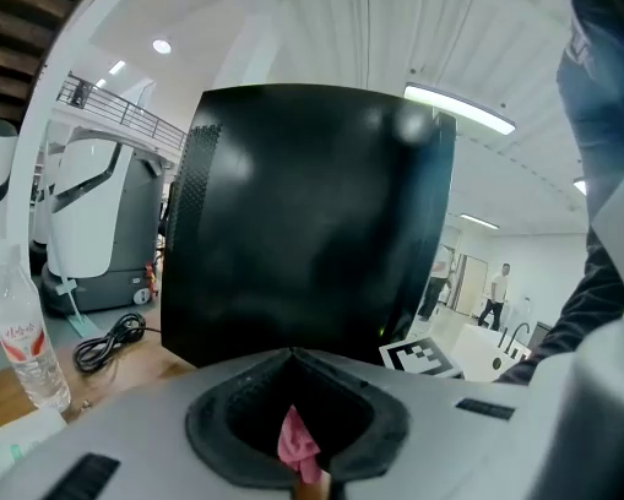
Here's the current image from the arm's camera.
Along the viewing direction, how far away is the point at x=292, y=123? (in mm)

219 mm

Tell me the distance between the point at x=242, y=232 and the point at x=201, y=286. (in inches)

4.5 in

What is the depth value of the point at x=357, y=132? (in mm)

211 mm

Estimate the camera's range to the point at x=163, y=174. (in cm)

98.3 cm

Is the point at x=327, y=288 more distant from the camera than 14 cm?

yes

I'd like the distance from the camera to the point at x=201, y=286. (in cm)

25.6 cm

